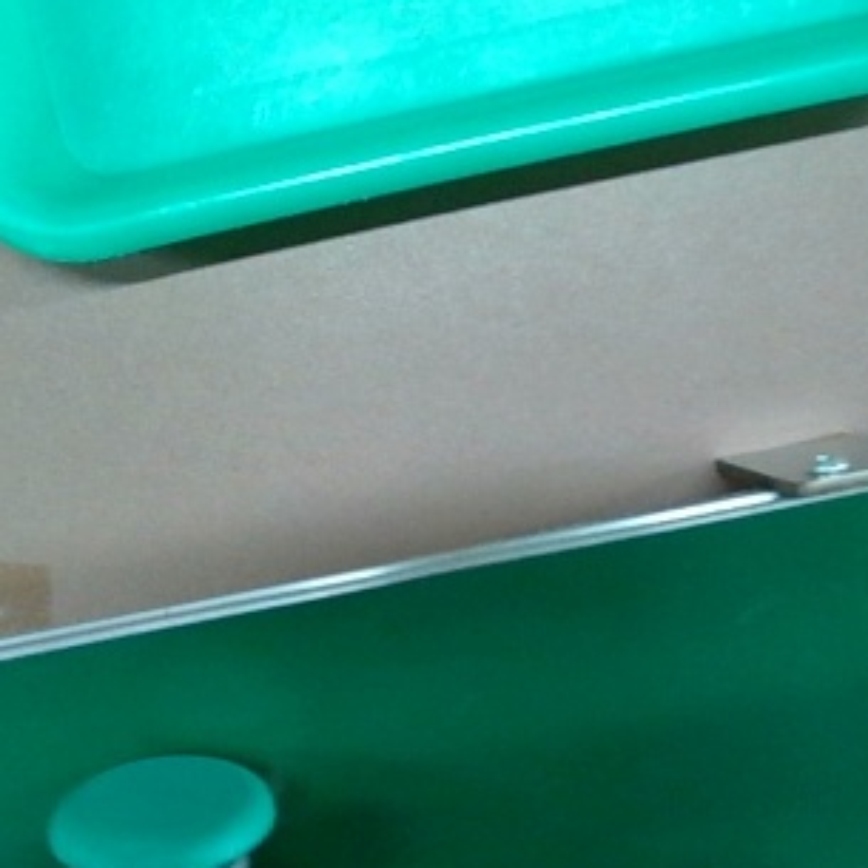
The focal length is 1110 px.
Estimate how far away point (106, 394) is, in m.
0.272
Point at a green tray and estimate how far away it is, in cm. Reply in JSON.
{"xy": [163, 52], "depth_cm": 25.8}
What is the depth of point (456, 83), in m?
0.258
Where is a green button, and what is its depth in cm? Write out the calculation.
Position in the image: (155, 826)
Opposite edges: (49, 826), (271, 826)
Span in pixels = 271 − 49 = 222 px
Actual span ≈ 4.1 cm
Depth = focal length × actual span / span in pixels = 1110 × 4.1 / 222 = 20.5 cm
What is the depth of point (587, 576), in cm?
20.8
